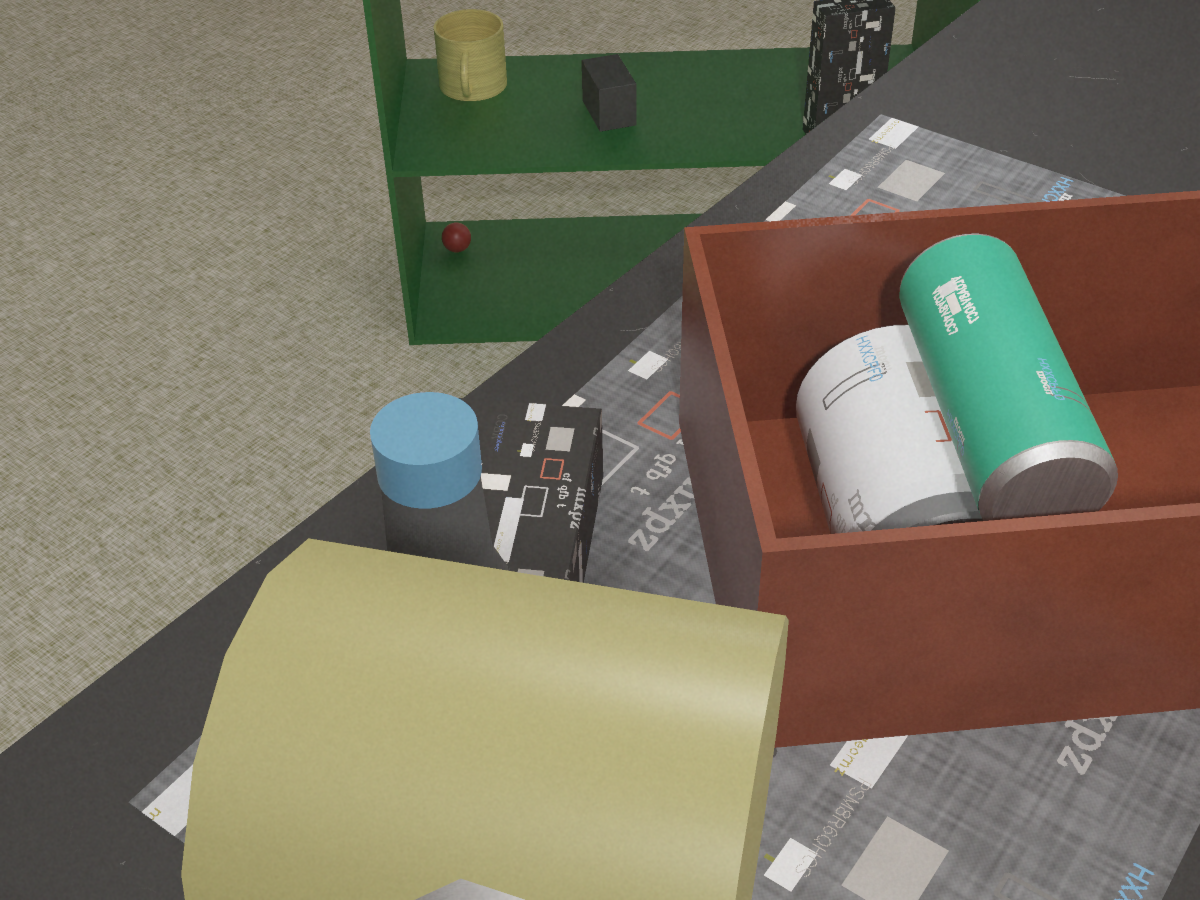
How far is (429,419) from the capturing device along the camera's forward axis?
16.55 inches

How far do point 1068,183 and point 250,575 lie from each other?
0.543m

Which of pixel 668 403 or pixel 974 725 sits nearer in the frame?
pixel 974 725

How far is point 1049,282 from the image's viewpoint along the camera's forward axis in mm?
711

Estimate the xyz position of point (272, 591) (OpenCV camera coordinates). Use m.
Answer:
(-0.056, 0.024, 0.256)

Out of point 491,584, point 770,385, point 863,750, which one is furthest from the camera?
point 770,385

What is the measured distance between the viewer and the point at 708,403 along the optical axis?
25.28 inches

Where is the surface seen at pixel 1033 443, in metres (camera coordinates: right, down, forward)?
(0.160, -0.002, 0.551)

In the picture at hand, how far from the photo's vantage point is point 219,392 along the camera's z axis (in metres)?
1.971

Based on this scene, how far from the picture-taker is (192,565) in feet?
5.737

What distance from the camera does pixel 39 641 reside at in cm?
167.0

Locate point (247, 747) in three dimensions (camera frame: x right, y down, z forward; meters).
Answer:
(-0.057, 0.048, 0.240)

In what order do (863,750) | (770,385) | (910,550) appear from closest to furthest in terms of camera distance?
(910,550)
(863,750)
(770,385)

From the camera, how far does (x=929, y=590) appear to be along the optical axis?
0.555m

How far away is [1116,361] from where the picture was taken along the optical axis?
2.463 ft

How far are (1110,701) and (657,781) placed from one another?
43.8 cm

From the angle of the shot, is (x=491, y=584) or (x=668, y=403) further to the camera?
(x=668, y=403)

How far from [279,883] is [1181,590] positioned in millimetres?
429

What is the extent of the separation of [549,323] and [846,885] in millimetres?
1529

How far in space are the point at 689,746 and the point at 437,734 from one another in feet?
0.131

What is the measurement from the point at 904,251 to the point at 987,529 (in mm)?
194

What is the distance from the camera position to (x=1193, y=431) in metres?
0.743

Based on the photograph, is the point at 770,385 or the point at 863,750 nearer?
the point at 863,750
